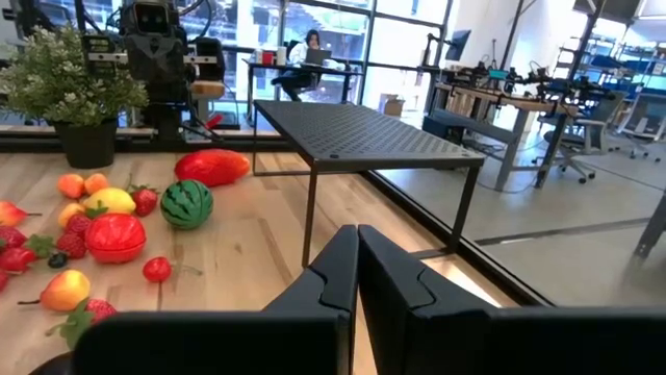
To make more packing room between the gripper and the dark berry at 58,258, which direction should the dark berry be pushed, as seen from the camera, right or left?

left

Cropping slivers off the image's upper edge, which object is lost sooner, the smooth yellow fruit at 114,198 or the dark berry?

the smooth yellow fruit

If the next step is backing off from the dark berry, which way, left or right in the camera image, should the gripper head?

right

